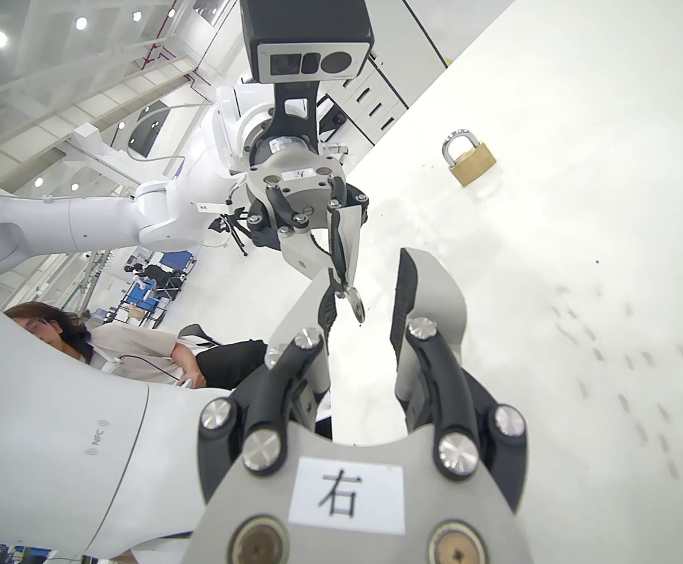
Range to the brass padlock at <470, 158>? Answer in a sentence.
The camera is 0.280 meters from the brass padlock at <470, 158>.

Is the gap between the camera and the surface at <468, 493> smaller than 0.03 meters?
no

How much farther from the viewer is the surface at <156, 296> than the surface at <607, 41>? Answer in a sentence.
It's 4.217 meters farther away.

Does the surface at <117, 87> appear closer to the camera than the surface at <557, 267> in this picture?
no

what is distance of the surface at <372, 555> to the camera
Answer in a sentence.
That's 0.046 meters.

